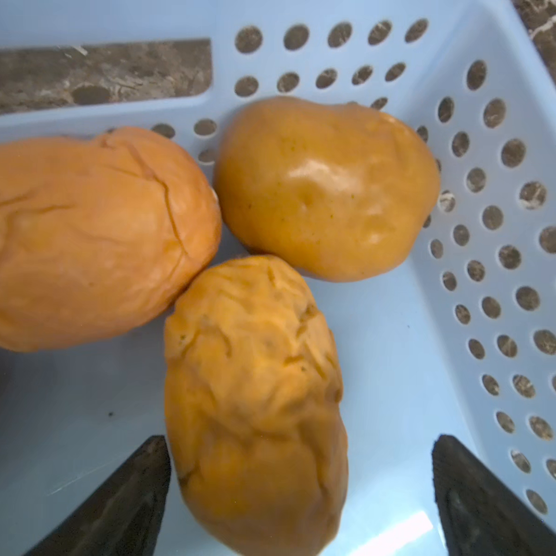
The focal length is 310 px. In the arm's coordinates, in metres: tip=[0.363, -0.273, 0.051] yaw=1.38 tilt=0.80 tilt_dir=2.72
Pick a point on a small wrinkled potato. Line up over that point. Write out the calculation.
Small wrinkled potato: at (254, 385)
Spot straight below the gripper: (301, 453)
Error right in the image ≈ -0.017 m
Error up in the image ≈ 0.019 m
Image right, in the arm's axes = (cos(yaw), sin(yaw)) = (cos(1.38), sin(1.38)) = (0.190, 0.982)
Image up, in the arm's axes = (-sin(yaw), cos(yaw)) = (-0.982, 0.190)
Move = error right · image right + error up · image up = -0.017 · (0.190, 0.982) + 0.019 · (-0.982, 0.190) = (-0.022, -0.013) m
New position = tip + move = (0.363, -0.273) + (-0.022, -0.013) = (0.341, -0.286) m
Length of the move = √((-0.022)² + (-0.013)²) = 0.026 m
Lined up before the move (within 0.02 m)? 0.026 ≥ 0.02, so no
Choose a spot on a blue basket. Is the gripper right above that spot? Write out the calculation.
Blue basket: at (534, 288)
Spot straight below the gripper: (301, 453)
Error right in the image ≈ 0.072 m
Error up in the image ≈ 0.047 m
Image right, in the arm's axes = (cos(yaw), sin(yaw)) = (cos(1.38), sin(1.38)) = (0.190, 0.982)
Image up, in the arm's axes = (-sin(yaw), cos(yaw)) = (-0.982, 0.190)
Move = error right · image right + error up · image up = 0.072 · (0.190, 0.982) + 0.047 · (-0.982, 0.190) = (-0.032, 0.080) m
New position = tip + move = (0.363, -0.273) + (-0.032, 0.080) = (0.331, -0.193) m
Length of the move = √((-0.032)² + 0.080²) = 0.086 m
Lined up (within 0.02 m)? 0.086 ≥ 0.02, so no
